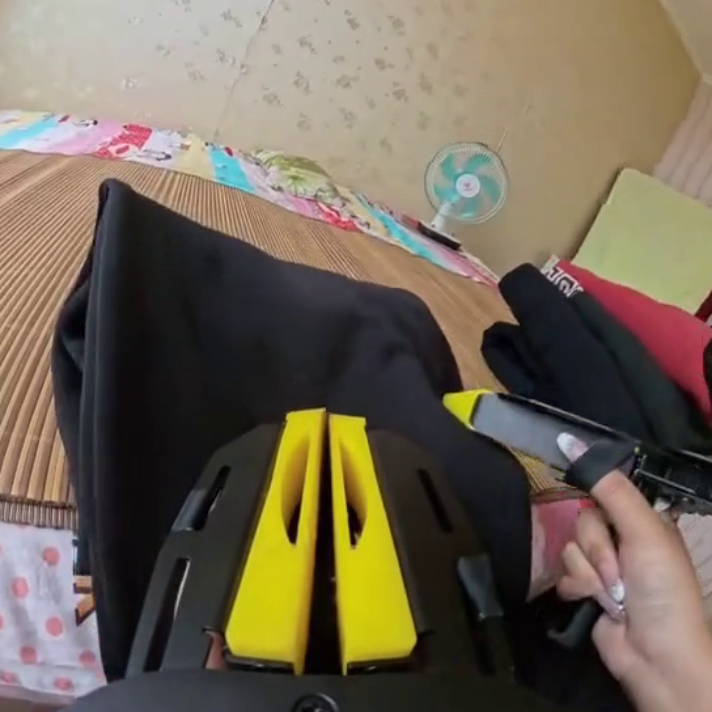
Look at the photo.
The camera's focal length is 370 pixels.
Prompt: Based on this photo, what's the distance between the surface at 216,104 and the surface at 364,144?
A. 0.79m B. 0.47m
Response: A

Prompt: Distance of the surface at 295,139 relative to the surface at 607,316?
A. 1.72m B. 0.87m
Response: A

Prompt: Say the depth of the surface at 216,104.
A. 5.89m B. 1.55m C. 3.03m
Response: B

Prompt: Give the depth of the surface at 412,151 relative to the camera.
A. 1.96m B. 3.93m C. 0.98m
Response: A

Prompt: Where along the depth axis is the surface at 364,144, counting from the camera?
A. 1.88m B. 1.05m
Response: A

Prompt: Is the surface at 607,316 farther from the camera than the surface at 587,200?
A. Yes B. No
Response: B

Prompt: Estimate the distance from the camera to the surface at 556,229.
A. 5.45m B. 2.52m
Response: B

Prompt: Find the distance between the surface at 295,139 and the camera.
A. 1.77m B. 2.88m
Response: A

